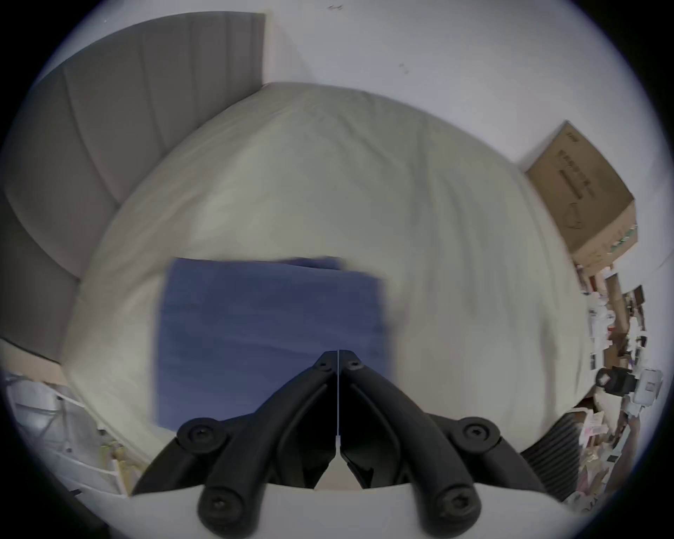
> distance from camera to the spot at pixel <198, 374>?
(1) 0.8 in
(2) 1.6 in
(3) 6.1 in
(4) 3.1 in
(3) 6.1 in
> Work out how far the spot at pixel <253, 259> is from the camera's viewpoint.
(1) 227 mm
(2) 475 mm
(1) 227 mm
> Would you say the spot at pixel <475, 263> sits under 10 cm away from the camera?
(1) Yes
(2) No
(2) No
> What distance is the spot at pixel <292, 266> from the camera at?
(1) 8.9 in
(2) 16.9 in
(1) 8.9 in
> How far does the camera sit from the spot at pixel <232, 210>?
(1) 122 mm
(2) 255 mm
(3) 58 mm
(2) 255 mm
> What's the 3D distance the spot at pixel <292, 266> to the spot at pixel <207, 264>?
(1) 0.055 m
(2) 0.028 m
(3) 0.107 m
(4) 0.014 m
(3) 0.107 m
